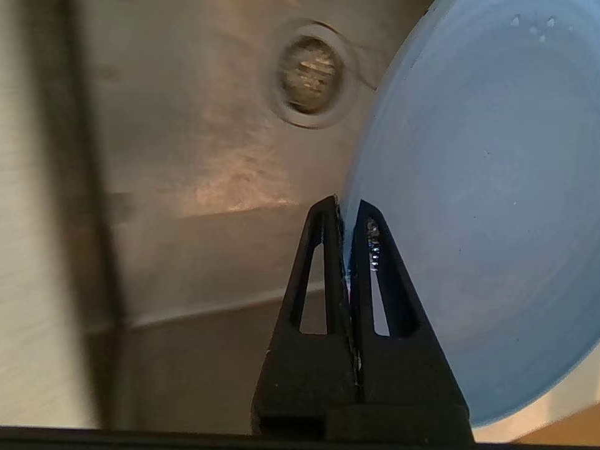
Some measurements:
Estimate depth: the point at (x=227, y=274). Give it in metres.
Roughly 0.487 metres from the viewpoint.
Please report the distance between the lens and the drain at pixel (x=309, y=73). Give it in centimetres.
It's 47.3 centimetres away.
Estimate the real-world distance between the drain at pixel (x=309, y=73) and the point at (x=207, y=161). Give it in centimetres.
approx 15.7 centimetres
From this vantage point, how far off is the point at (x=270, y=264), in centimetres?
Roughly 51.0 centimetres.
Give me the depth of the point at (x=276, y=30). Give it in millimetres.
It's about 441 millimetres away.
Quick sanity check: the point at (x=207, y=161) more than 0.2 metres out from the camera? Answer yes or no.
yes
